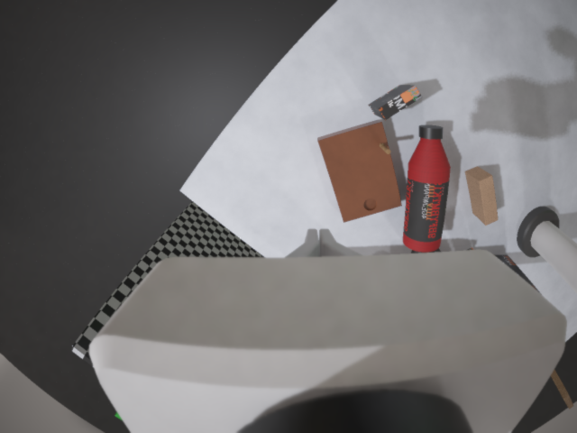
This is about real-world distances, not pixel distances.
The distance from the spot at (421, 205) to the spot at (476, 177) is 92 millimetres.
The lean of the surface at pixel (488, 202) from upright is 89 degrees.
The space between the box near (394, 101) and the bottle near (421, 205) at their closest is 36 millimetres.
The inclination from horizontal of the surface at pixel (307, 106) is 0 degrees.
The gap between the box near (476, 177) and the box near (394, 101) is 137 millimetres.
